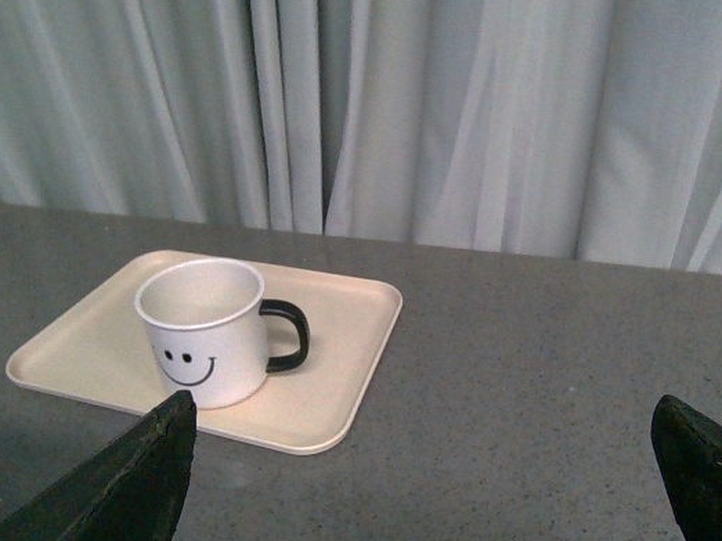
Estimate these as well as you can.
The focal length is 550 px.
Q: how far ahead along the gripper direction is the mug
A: about 12.4 inches
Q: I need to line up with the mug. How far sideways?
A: left by 6.2 inches
